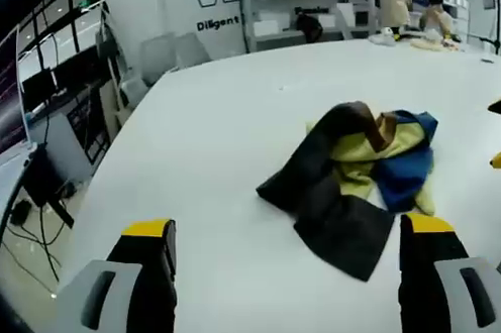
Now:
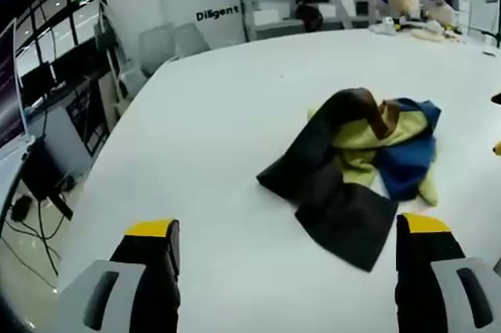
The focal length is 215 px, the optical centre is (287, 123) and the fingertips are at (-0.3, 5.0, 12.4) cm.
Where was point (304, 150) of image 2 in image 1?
[302, 163]
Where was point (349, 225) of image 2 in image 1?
[347, 236]
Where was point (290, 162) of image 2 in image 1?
[289, 175]
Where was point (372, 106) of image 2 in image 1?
[369, 120]
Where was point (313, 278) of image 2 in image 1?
[311, 287]
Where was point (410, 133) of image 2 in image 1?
[407, 145]
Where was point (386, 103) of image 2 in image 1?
[384, 115]
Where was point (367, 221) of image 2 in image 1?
[364, 232]
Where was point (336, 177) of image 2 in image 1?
[334, 189]
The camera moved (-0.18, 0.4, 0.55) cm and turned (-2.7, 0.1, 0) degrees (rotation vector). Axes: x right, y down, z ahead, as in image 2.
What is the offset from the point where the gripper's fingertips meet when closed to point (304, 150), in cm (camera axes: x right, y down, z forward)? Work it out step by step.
Same point in image 1: (302, 163)
Lens distortion: small
Without the rotation = (302, 163) rotated by (2.7, -0.1, 0) degrees = (302, 153)
Disparity in y = 153 - 150 = 3 px, too small to triangulate
Depth by eye ≈ 21.9 cm
Right of the camera = (x - centre x) × depth / focal length = (304 - 287) × 21.9 / 215 = 1.7 cm
Down from the camera = (y - centre y) × depth / focal length = (150 - 123) × 21.9 / 215 = 2.8 cm
From the fingertips = (right, down, depth) - fingertips = (1.7, 2.8, 21.9) - (-0.3, 5.0, 12.4) = (2.0, -2.2, 9.5) cm
If I closed now, would that point be between the fingertips? no
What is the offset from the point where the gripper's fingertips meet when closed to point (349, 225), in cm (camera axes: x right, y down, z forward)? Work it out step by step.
Same point in image 1: (347, 236)
Lens distortion: too large to triangulate
Depth by eye ≈ 18.9 cm
Right of the camera ≈ 6.2 cm
Down from the camera ≈ 10.1 cm
From the fingertips = (right, down, depth) - fingertips = (6.2, 10.1, 18.9) - (-0.3, 5.0, 12.4) = (6.5, 5.1, 6.5) cm
If I closed now, would that point be between the fingertips? no
